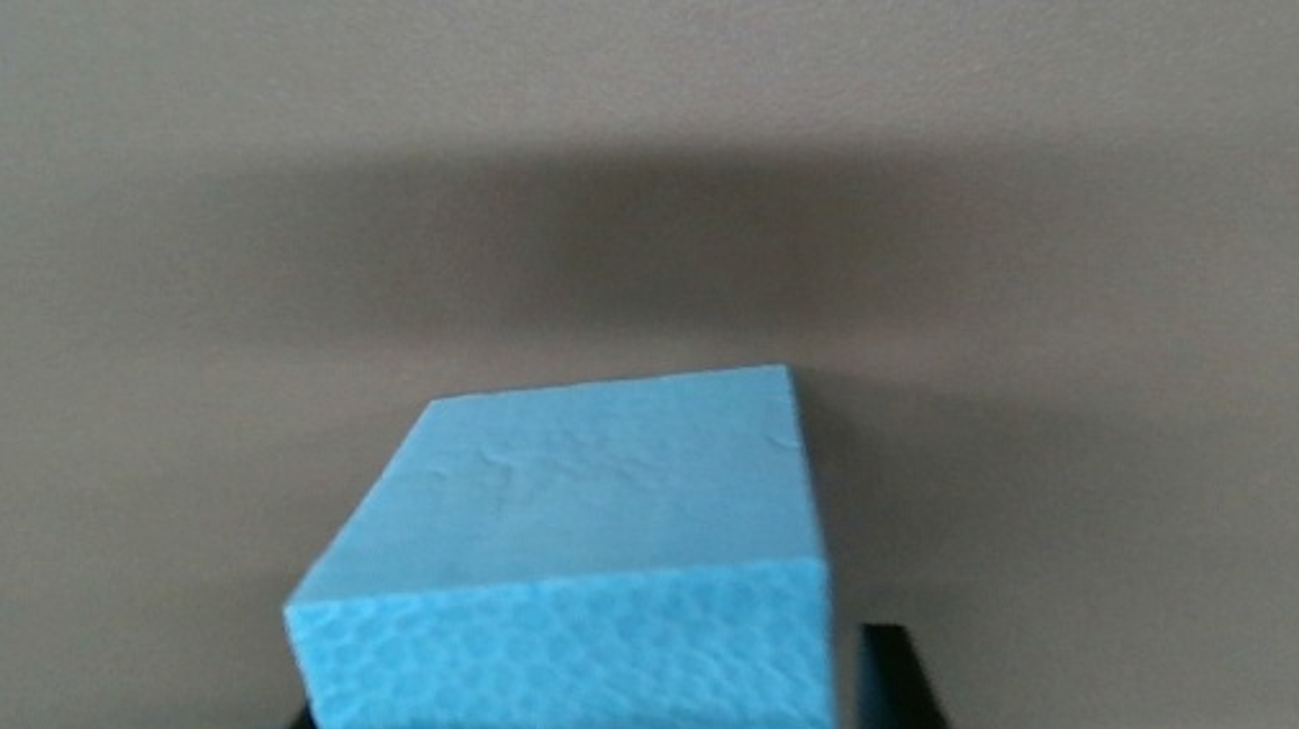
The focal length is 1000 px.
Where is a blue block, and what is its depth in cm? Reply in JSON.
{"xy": [558, 635], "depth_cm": 10.6}
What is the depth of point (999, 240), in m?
0.150
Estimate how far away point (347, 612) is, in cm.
10.6
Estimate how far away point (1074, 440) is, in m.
0.160
